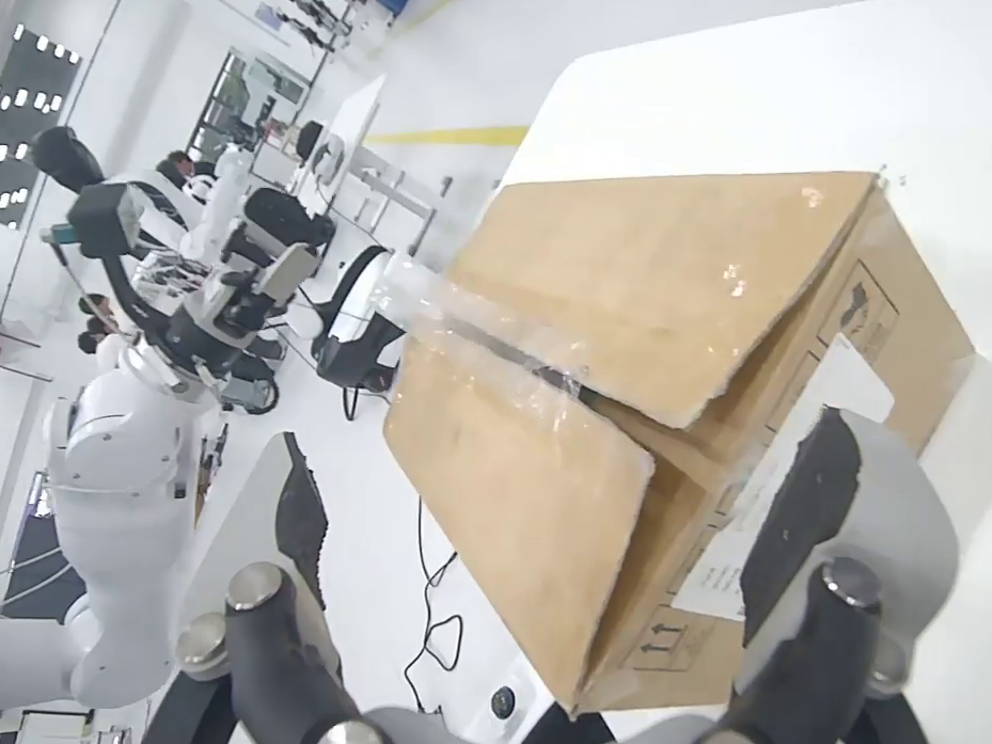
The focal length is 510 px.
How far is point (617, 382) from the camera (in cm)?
22.2
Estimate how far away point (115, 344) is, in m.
0.400
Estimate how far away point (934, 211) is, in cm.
30.8
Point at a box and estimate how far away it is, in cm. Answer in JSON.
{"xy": [721, 307], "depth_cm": 20.2}
